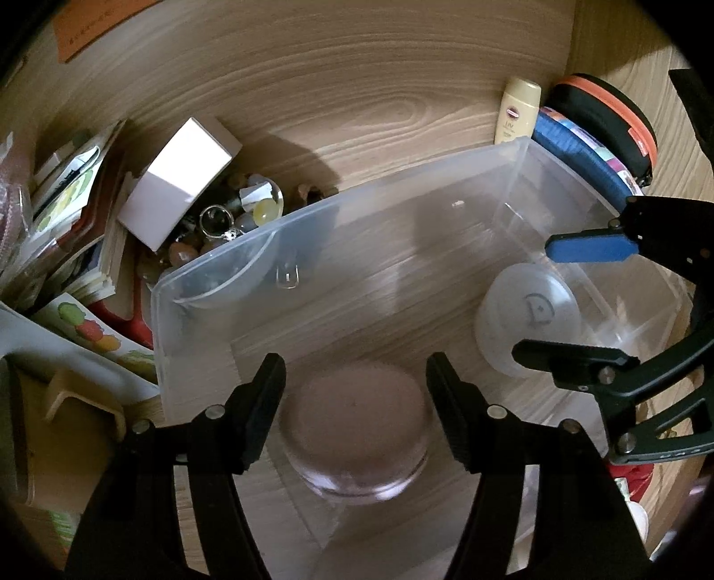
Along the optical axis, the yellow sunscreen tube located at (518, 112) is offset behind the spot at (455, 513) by 10 cm.
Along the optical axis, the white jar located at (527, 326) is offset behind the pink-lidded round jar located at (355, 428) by 4 cm.
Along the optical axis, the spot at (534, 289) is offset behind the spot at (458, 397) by 5 cm.
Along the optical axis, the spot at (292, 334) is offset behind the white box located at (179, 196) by 6 cm.
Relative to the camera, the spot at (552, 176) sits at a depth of 14 cm.
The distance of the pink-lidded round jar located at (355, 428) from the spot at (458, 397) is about 4 cm.
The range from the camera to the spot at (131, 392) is 13 cm.
